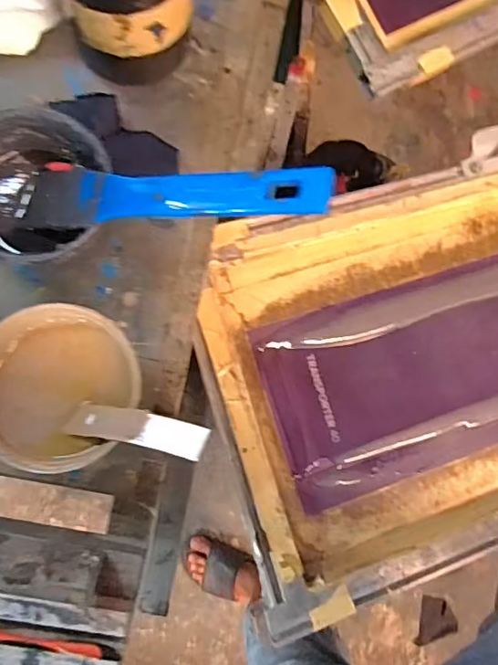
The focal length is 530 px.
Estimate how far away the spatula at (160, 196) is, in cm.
36.4
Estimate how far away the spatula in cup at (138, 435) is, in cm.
36.8
